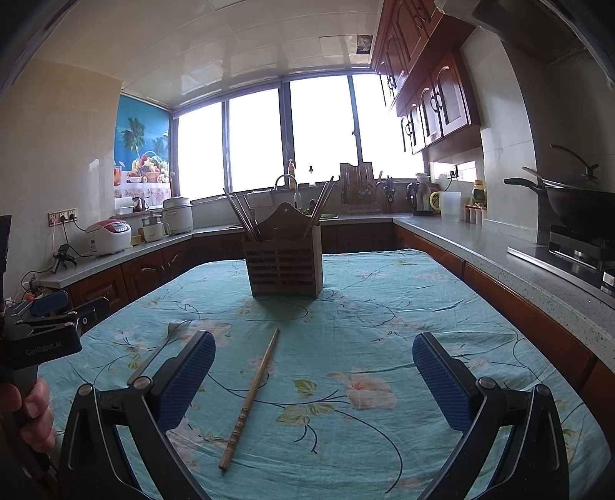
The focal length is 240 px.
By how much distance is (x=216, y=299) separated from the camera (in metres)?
0.449

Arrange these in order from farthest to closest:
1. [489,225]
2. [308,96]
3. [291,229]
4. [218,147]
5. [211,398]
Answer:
[218,147] → [308,96] → [489,225] → [291,229] → [211,398]

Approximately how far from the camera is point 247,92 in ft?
5.950

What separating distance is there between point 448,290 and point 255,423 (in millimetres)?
384

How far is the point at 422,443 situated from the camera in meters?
0.126

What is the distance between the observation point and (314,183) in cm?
193.7

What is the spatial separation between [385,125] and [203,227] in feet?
6.120

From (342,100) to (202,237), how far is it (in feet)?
5.551

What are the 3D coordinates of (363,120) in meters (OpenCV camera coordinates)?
(0.463, -1.276, 1.808)

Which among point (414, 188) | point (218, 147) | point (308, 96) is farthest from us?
point (218, 147)

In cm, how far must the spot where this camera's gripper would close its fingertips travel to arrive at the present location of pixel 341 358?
14.7

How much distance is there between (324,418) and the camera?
0.170m

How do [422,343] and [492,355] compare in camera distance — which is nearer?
[422,343]

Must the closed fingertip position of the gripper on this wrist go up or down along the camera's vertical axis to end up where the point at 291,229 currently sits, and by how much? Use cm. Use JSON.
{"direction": "up", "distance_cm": 10.3}

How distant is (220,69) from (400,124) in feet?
5.443

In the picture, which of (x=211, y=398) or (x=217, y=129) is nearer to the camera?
(x=211, y=398)

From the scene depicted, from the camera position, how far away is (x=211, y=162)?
2.072 metres

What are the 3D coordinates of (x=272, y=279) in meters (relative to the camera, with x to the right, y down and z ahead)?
(-0.075, 0.032, 0.444)

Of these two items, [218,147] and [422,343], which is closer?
[422,343]

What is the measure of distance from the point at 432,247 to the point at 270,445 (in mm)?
751

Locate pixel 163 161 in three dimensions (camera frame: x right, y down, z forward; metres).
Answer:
(-1.526, -1.041, 1.905)

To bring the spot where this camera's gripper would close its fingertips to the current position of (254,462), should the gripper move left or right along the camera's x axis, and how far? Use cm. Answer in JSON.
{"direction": "left", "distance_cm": 4.4}

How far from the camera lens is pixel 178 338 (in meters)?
0.304

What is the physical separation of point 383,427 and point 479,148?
4.698ft

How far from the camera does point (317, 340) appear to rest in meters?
0.293

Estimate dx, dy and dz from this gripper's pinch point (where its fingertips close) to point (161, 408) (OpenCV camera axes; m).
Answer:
(-0.048, 0.009, -0.077)

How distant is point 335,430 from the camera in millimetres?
156
